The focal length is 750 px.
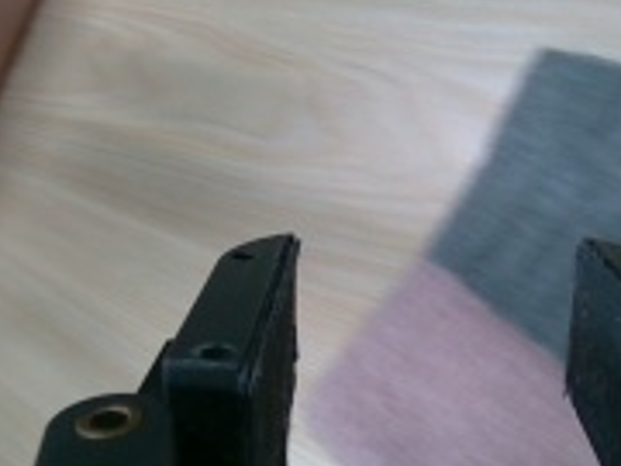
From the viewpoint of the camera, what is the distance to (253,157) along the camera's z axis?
0.260 m

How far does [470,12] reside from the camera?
0.730ft

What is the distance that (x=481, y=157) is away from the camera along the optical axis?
20.4cm

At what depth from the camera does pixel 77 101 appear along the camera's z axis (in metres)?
0.345

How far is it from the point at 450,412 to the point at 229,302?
0.321 ft

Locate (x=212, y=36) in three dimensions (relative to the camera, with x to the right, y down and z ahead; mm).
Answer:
(-38, -77, 298)

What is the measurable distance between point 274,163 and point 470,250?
94 millimetres

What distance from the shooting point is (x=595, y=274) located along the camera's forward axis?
0.085m

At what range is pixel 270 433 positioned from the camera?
80 millimetres

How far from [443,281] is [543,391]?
3.6cm

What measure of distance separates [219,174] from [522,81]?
0.114 metres

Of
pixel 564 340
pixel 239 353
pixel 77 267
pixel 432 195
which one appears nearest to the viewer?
pixel 239 353

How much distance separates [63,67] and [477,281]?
0.853ft

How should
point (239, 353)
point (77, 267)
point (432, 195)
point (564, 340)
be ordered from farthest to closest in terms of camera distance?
point (77, 267) > point (432, 195) > point (564, 340) > point (239, 353)

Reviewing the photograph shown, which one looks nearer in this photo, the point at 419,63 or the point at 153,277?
the point at 419,63

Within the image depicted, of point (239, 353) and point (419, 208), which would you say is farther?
point (419, 208)

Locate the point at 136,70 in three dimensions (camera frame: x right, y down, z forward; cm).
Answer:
(-7.3, -6.9, 32.3)

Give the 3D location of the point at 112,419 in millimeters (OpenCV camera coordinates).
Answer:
(-18, 17, 70)

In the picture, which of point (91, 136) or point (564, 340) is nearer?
point (564, 340)

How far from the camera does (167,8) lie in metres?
0.324

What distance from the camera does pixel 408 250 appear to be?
0.209 meters

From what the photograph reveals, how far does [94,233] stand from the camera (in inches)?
11.98

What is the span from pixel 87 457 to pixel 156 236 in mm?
219
